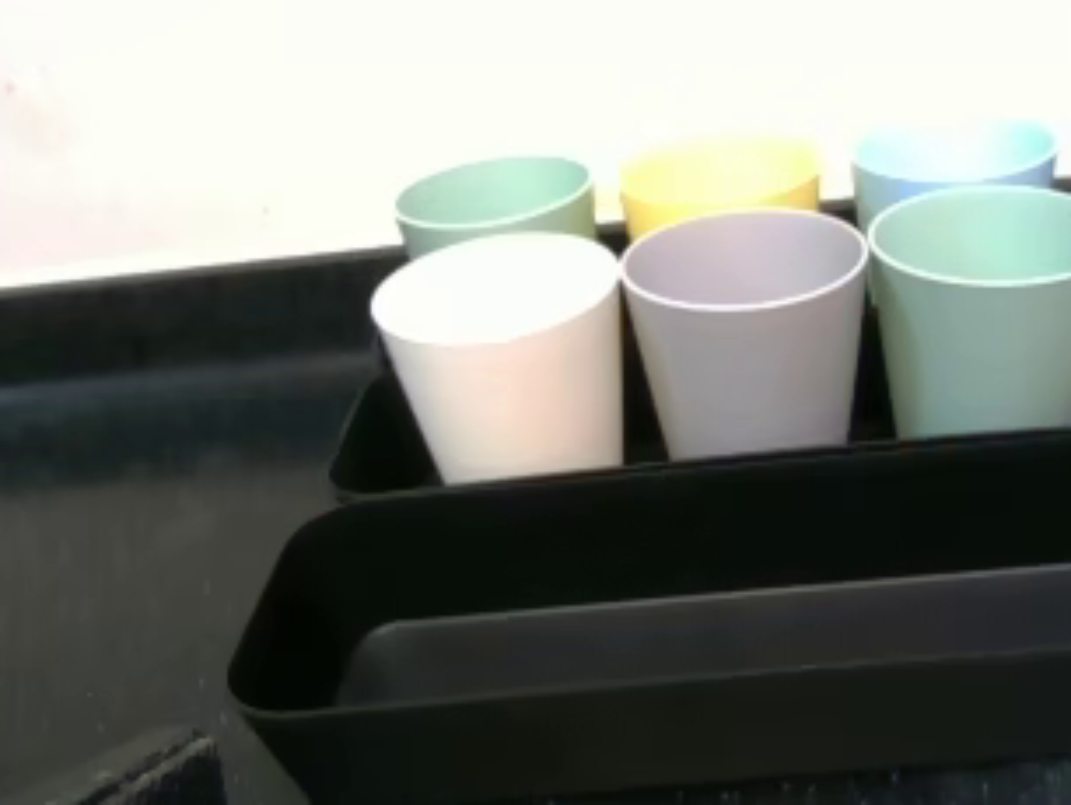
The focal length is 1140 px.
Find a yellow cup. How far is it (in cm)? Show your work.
Position in the image: (736, 173)
Edge pixels: (621, 198), (818, 164)
Size in the image = sqrt((818 - 621)^2 + (198 - 164)^2) = 200 px
Actual size ≈ 7.7 cm
Depth = focal length * actual size / size in the image = 1140 * 7.7 / 200 = 43.9 cm
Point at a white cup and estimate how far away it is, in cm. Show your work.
Position in the image: (547, 397)
Edge pixels: (395, 368), (618, 344)
Size in the image = sqrt((618 - 395)^2 + (368 - 344)^2) = 224 px
Actual size ≈ 6.6 cm
Depth = focal length * actual size / size in the image = 1140 * 6.6 / 224 = 33.6 cm
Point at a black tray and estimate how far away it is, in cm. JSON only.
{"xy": [967, 596], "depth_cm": 33.6}
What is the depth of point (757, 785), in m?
0.285
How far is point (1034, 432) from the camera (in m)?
0.322
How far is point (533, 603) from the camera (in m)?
0.349
